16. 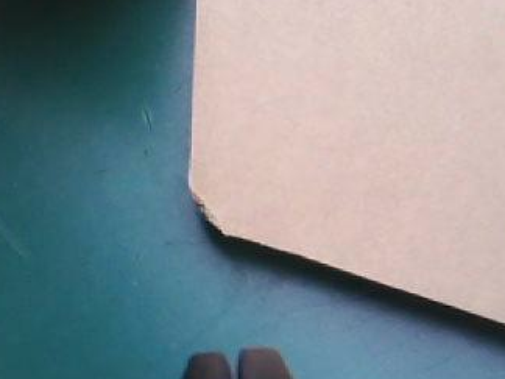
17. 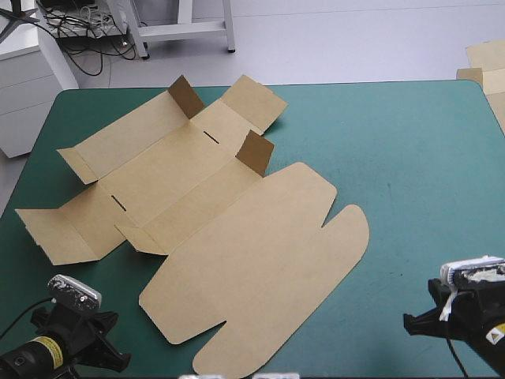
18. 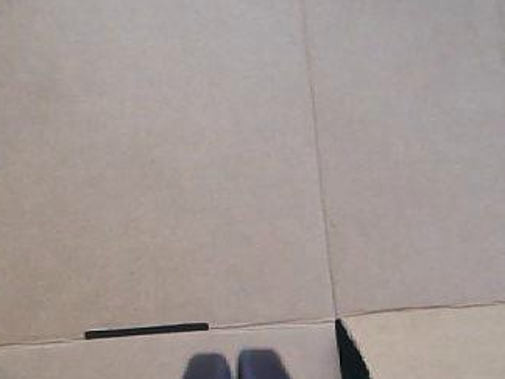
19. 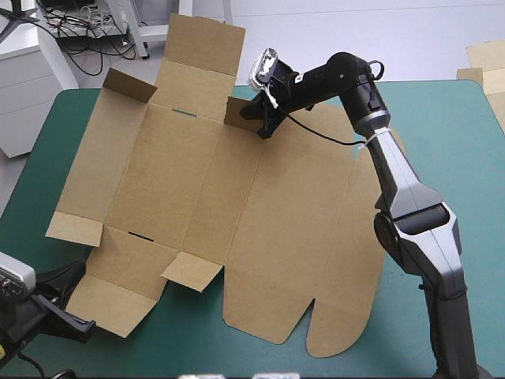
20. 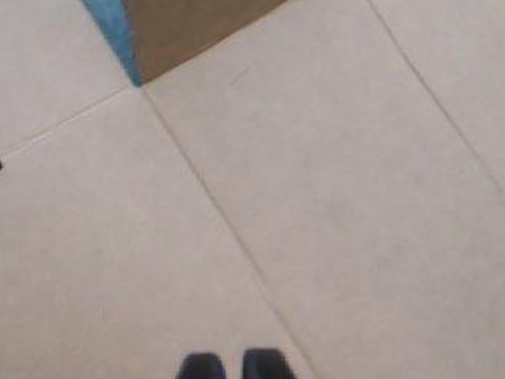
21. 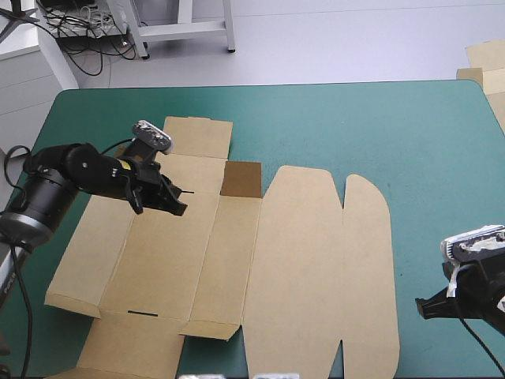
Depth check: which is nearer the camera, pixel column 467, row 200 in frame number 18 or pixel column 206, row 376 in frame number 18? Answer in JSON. {"result": "pixel column 206, row 376 in frame number 18"}
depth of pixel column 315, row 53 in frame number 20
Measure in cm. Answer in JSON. {"result_cm": 32.8}
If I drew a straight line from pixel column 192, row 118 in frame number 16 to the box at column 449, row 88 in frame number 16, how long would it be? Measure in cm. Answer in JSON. {"result_cm": 7.7}
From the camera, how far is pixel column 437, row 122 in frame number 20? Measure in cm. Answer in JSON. {"result_cm": 32.8}
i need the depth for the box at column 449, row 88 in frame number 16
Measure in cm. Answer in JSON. {"result_cm": 23.2}
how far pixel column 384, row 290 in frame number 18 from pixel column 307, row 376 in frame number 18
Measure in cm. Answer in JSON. {"result_cm": 6.3}
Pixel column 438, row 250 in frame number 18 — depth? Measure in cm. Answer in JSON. {"result_cm": 41.3}
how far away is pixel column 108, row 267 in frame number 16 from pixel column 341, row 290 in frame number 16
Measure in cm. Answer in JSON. {"result_cm": 6.6}
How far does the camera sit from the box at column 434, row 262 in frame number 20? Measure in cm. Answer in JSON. {"result_cm": 31.5}
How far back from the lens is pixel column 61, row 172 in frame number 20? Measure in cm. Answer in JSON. {"result_cm": 30.2}
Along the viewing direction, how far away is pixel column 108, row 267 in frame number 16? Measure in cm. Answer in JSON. {"result_cm": 21.7}
